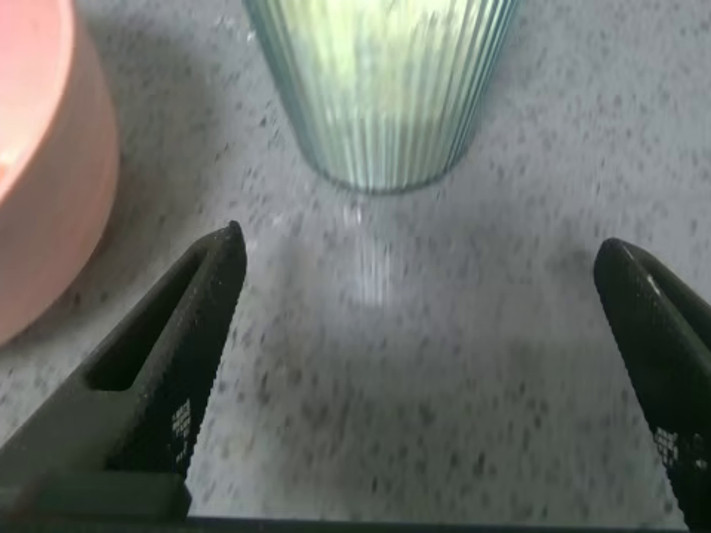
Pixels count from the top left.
Depth estimate for the surface at (174, 156), please. (in centimetres) Leave out the unit.
17.6
Please tell me the depth of the surface at (307, 85) as seen from the camera. (in centimetres) Leave out the unit.
13.2
How far do you reckon the surface at (382, 108) is from the surface at (480, 276) in centimetres? Leave out the unit.
5.9
Find the depth of the surface at (65, 45). (in centimetres) Leave out the unit.
11.4
Estimate the camera's range to the surface at (382, 108). (in centimetres) Leave out the unit.
13.2
What distance separates the surface at (174, 156) from the surface at (307, 85) in centimetres? Leave out the unit.
6.9
What depth would a depth sensor at the camera report for the surface at (670, 28) in centimetres? Leave out the unit.
18.9
